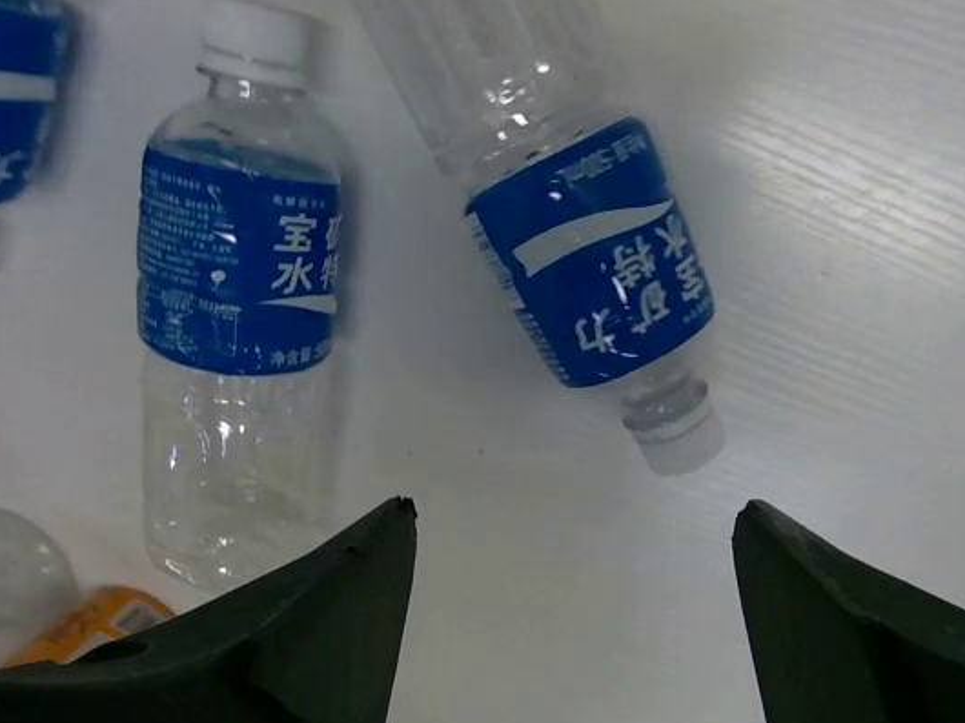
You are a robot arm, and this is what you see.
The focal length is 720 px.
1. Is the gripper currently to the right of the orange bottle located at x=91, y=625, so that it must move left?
Yep
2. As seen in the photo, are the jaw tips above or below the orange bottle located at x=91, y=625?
Above
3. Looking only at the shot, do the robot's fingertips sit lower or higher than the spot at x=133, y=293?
Lower
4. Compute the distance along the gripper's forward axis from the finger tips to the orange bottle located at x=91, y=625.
6.4 cm
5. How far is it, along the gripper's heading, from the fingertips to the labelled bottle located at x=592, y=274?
8.3 cm
